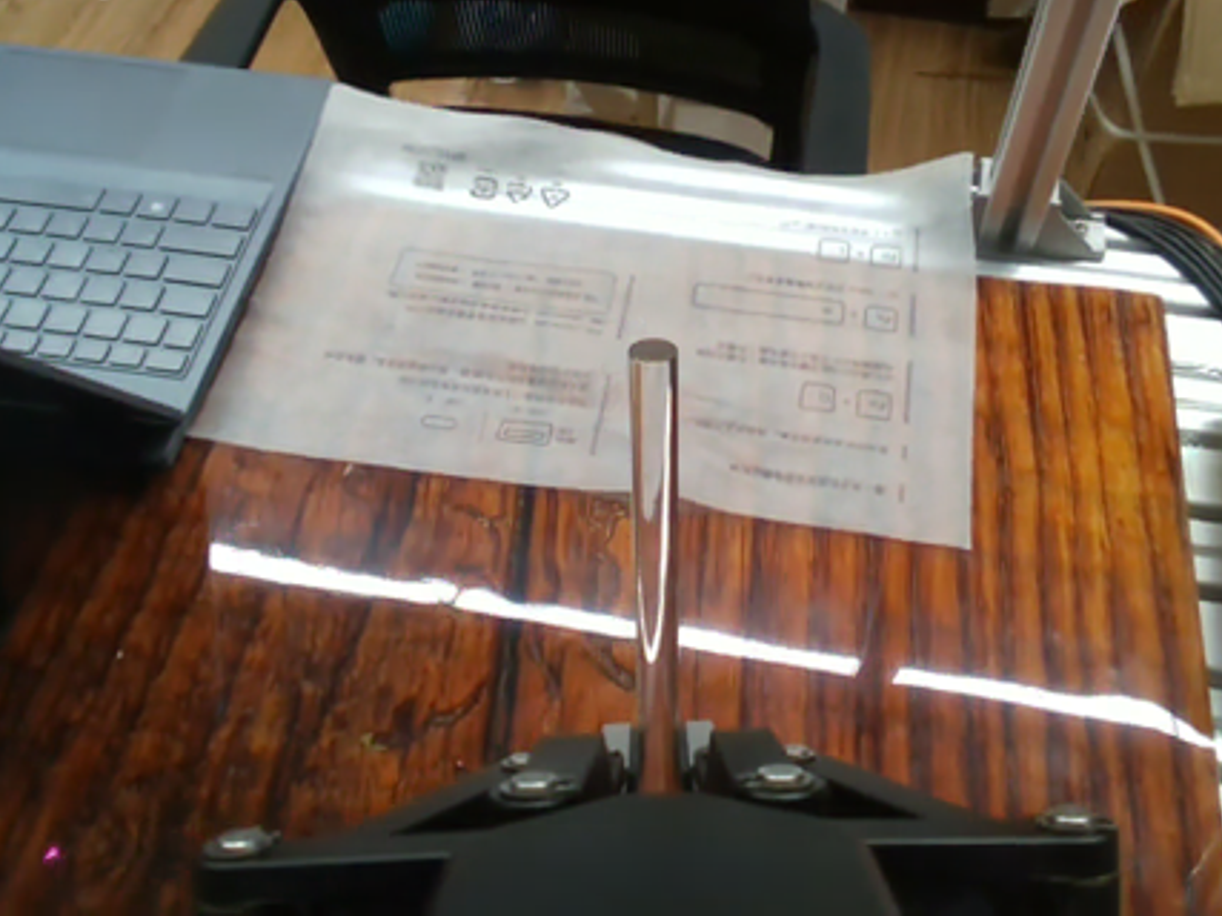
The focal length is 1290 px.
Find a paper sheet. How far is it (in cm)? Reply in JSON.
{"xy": [505, 244], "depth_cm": 64.7}
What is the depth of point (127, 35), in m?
2.048
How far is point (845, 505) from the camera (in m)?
0.556
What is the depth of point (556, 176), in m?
0.678
